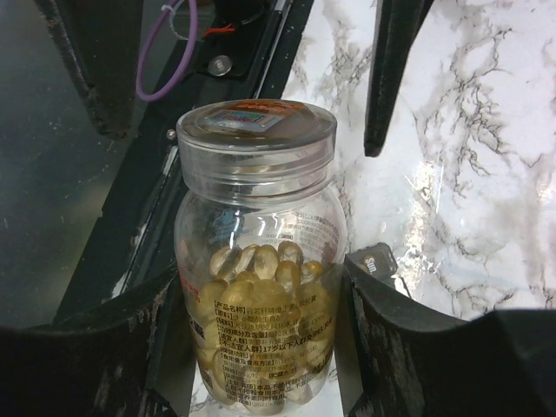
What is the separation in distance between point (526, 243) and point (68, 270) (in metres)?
0.441

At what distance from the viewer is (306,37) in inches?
15.82

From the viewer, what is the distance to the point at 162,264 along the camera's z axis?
34.4 cm

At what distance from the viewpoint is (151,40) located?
0.443 metres

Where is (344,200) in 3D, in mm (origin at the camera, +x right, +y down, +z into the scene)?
(62, -10, 328)

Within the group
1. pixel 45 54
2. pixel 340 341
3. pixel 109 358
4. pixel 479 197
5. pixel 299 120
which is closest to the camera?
pixel 109 358

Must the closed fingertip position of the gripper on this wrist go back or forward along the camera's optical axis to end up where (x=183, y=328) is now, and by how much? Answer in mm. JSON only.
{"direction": "back", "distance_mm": 41}

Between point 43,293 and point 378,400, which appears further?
point 43,293

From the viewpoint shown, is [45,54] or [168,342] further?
[45,54]

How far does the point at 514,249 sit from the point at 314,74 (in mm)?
264

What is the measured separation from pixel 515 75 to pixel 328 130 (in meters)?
0.349

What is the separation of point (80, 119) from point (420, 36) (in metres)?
0.418

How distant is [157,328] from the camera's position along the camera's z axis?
87mm

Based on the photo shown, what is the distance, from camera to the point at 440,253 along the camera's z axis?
0.296 m

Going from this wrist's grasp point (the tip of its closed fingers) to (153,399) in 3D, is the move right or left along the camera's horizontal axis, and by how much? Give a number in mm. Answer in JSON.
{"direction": "left", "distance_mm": 25}

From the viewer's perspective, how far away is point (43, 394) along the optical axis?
50 millimetres

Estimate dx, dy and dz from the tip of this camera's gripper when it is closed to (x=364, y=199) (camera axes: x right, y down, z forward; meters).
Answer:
(0.086, -0.030, 0.176)

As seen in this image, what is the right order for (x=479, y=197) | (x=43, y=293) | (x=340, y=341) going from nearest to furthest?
(x=340, y=341) < (x=479, y=197) < (x=43, y=293)

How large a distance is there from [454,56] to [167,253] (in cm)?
36.3

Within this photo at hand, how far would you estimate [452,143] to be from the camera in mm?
326

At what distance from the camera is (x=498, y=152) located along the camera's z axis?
314 millimetres

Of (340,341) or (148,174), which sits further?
(148,174)

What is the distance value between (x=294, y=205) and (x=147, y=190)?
32.0 cm

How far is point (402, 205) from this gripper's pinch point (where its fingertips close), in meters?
0.206

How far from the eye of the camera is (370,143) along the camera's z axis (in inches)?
3.89

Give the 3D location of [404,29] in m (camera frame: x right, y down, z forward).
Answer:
(0.029, -0.042, 0.079)

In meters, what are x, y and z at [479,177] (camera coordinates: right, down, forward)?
(0.183, -0.030, 0.310)
